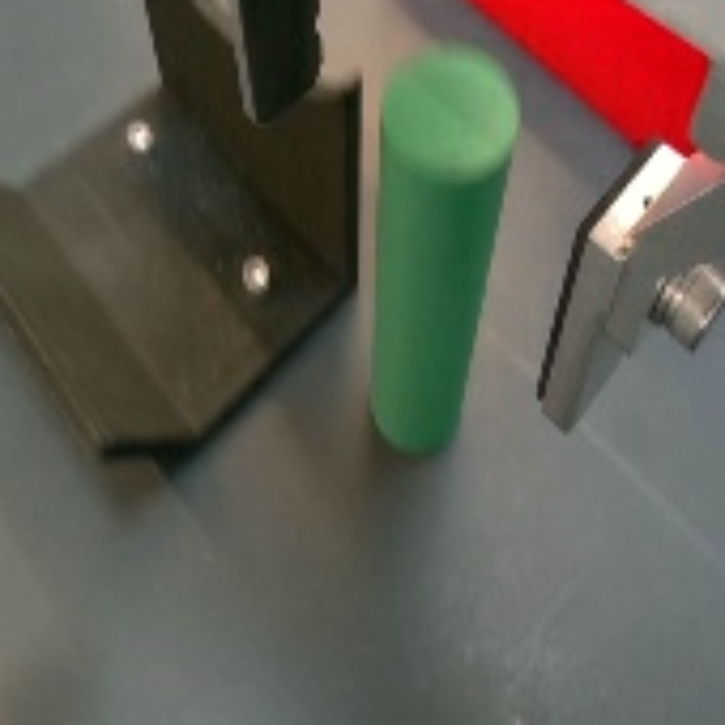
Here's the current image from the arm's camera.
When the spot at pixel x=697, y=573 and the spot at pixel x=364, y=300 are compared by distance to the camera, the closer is the spot at pixel x=697, y=573.
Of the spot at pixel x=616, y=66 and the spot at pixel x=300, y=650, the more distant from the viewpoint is the spot at pixel x=616, y=66.
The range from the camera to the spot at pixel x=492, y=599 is two hundred eight millimetres.
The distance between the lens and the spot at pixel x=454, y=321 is one hundred seventy-nine millimetres.
